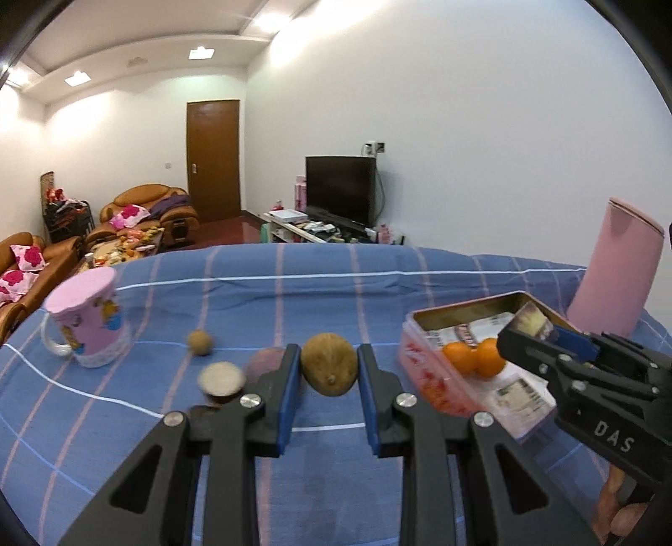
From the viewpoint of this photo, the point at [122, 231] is 2.21m away.
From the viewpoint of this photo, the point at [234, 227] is 3.59m away.
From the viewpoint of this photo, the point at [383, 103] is 1.32m away.
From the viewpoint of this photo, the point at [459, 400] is 0.15m away.
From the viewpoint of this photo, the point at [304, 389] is 0.20m away.
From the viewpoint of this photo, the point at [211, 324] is 0.26m away.
